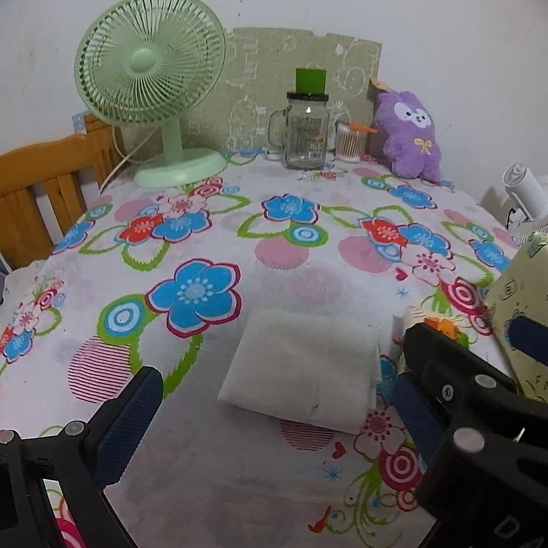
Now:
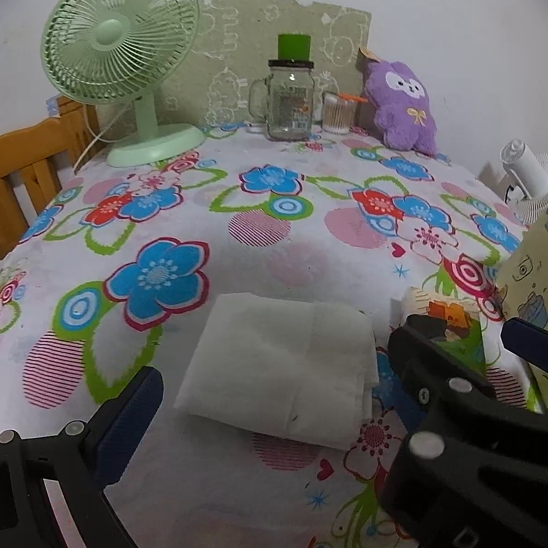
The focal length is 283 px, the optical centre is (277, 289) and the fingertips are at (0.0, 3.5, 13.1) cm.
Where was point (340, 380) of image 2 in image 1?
[351, 377]
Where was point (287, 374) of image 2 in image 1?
[309, 373]
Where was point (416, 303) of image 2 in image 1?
[413, 319]
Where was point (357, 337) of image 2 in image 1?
[365, 345]
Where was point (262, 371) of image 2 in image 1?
[289, 371]
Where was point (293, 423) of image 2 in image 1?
[313, 411]
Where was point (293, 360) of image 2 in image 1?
[314, 362]
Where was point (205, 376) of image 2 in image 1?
[242, 375]
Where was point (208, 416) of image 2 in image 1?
[245, 407]
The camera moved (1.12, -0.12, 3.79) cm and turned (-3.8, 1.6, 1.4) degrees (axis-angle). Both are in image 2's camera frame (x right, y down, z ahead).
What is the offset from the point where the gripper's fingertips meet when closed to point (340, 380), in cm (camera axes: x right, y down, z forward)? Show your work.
Same point in image 1: (351, 377)
Lens distortion: too large to triangulate
Depth by eye ≈ 11.8 cm
Right of the camera ≈ 2.8 cm
Down from the camera ≈ 4.0 cm
Offset = (right, down, depth) − fingertips = (2.8, 4.0, 11.8) − (0.0, 3.5, 13.1) = (2.8, 0.5, -1.3) cm
If I closed now, would that point be between the fingertips? maybe
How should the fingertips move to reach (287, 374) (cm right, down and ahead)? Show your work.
Same point in image 1: (309, 373)
Lens distortion: small
Corrected for the turn = (309, 373) rotated by (3.8, -1.6, -1.4) degrees = (302, 352)
Parallax in y = 352 − 374 = -22 px
Pixels from centre = 352 − 289 = 63 px
Depth = (focal length × move down − pixels from centre × move ahead) ÷ parallax = (283 × (-0.12) − 63 × 3.79) ÷ (-22) = (-33.96 − 238.77) ÷ (-22) = -272.73 ÷ (-22) = 12.4 cm
Right of the camera ≈ 0.4 cm
Down from the camera ≈ 3.9 cm
Offset = (right, down, depth) − fingertips = (0.4, 3.9, 12.4) − (0.0, 3.5, 13.1) = (0.4, 0.4, -0.7) cm
If I closed now, would that point be between the fingertips? yes
